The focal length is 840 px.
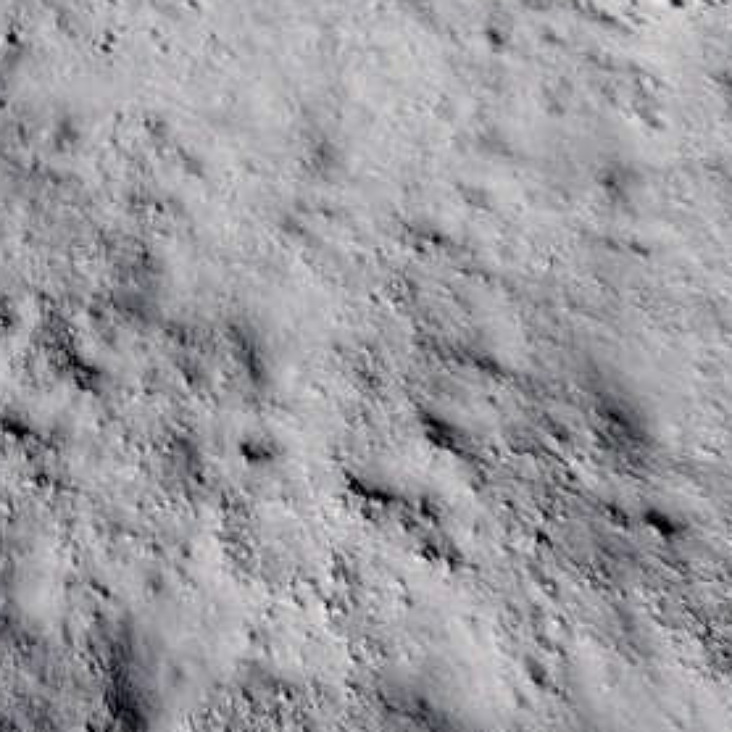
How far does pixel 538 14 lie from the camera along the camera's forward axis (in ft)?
49.0

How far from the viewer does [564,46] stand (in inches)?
566

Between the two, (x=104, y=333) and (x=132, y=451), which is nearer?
(x=132, y=451)

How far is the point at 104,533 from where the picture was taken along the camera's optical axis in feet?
27.3

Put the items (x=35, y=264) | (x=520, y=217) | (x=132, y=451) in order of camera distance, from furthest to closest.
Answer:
(x=520, y=217), (x=35, y=264), (x=132, y=451)

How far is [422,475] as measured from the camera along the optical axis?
29.1ft

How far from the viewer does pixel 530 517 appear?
860cm

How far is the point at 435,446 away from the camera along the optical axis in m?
9.13

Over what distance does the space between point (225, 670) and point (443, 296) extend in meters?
5.30

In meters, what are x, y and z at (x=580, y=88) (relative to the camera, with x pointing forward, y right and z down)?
(13.65, 3.25, -4.37)

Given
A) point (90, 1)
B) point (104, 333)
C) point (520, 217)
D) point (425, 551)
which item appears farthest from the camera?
point (90, 1)

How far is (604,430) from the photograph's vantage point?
369 inches

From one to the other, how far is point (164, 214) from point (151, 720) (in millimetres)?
6908

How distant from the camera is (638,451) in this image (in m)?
9.22

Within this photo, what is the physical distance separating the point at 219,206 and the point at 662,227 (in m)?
5.93

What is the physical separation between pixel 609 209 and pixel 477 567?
19.2 ft

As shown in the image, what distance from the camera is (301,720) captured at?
23.6 ft

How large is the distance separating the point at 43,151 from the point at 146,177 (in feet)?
6.02

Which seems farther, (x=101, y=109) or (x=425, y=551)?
(x=101, y=109)

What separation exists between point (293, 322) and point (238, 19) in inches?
291

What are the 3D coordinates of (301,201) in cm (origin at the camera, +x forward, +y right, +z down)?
(1182, -98, -233)

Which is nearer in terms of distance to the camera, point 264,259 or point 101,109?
point 264,259

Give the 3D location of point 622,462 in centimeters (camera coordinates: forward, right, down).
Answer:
(911, 256, 98)
